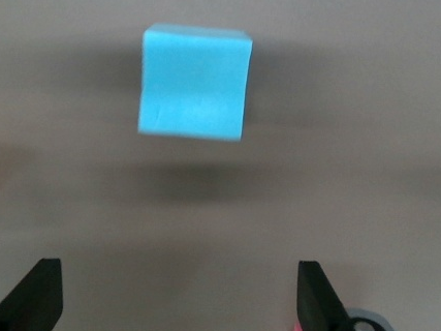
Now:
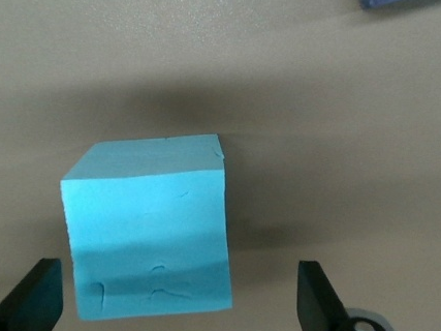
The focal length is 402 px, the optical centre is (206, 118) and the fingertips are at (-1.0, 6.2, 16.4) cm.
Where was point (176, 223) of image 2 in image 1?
[214, 74]
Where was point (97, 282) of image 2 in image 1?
[156, 104]
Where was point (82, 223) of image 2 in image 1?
[153, 62]
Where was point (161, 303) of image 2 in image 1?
[195, 126]
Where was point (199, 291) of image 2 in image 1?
[221, 121]
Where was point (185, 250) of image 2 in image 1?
[217, 93]
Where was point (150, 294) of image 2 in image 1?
[188, 118]
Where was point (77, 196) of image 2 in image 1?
[154, 42]
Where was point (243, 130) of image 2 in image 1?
[263, 32]
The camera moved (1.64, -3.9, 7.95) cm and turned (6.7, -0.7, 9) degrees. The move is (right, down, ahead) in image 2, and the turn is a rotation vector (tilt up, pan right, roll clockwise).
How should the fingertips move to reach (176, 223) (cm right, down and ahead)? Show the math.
Same point in image 1: (214, 74)
Lens distortion: small
Corrected for the turn = (214, 74) rotated by (-6.7, 0.7, -9) degrees = (216, 120)
Disparity in y = 120 - 223 = -103 px
Pixels from centre = 120 - 118 = 2 px
Depth = (focal length * move down - pixels from centre * move ahead) / disparity = (402 * (-3.9) - 2 * 7.95) / (-103) = (-1567.8 - 15.9) / (-103) = -1583.7 / (-103) = 15.4 cm
Right of the camera = (x - centre x) * depth / focal length = (176 - 206) * 15.4 / 402 = -1.1 cm
Down from the camera = (y - centre y) * depth / focal length = (223 - 118) * 15.4 / 402 = 4.0 cm
Offset = (right, down, depth) - fingertips = (-1.1, 4.0, 15.4) - (-1.0, 6.2, 16.4) = (-0.1, -2.2, -1.0) cm
Is that point where the fingertips would close? no
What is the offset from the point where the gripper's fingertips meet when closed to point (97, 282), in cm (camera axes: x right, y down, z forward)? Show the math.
Same point in image 1: (156, 104)
Lens distortion: small
Corrected for the turn = (156, 104) rotated by (-6.7, 0.7, -9) degrees = (163, 159)
Disparity in y = 159 - 282 = -123 px
Pixels from centre = 159 - 118 = 41 px
Depth = (focal length * move down - pixels from centre * move ahead) / disparity = (402 * (-3.9) - 41 * 7.95) / (-123) = (-1567.8 - 325.95) / (-123) = -1893.75 / (-123) = 15.4 cm
Right of the camera = (x - centre x) * depth / focal length = (97 - 206) * 15.4 / 402 = -4.2 cm
Down from the camera = (y - centre y) * depth / focal length = (282 - 118) * 15.4 / 402 = 6.3 cm
Offset = (right, down, depth) - fingertips = (-4.2, 6.3, 15.4) - (-1.0, 6.2, 16.4) = (-3.2, 0.1, -1.0) cm
Is that point where the fingertips would close? maybe
